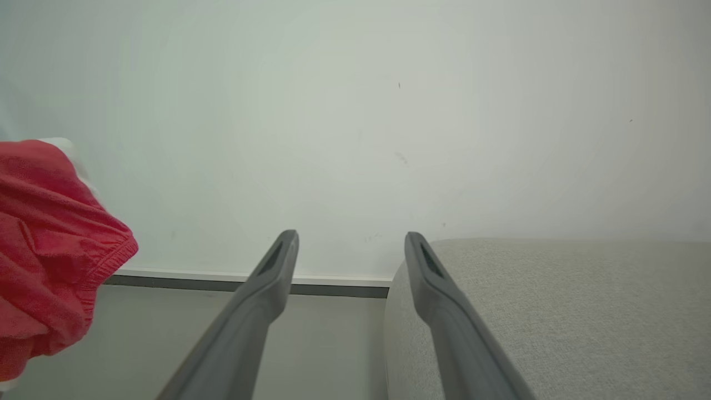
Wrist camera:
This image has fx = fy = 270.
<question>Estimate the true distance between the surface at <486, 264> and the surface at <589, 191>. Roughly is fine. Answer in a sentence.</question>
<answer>My estimate is 51 cm.</answer>
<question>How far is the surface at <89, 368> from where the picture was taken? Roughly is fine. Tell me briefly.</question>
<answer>Somewhere near 60 cm.</answer>
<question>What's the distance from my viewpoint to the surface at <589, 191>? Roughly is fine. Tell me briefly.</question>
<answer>68 cm.</answer>
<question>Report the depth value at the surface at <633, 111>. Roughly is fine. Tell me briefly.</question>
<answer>59 cm.</answer>
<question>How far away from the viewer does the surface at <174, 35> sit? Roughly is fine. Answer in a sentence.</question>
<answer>It's roughly 57 cm from the lens.</answer>
